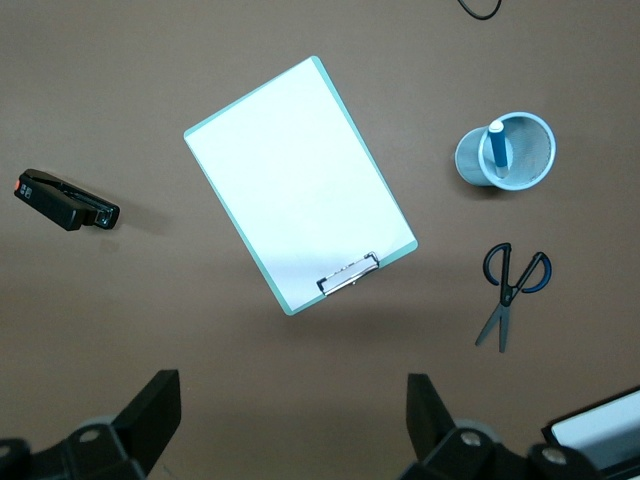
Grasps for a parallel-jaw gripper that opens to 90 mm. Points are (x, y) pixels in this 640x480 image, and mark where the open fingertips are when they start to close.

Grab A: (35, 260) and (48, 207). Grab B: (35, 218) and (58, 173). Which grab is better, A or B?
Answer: B

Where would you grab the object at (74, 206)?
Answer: [[45, 224], [63, 176]]

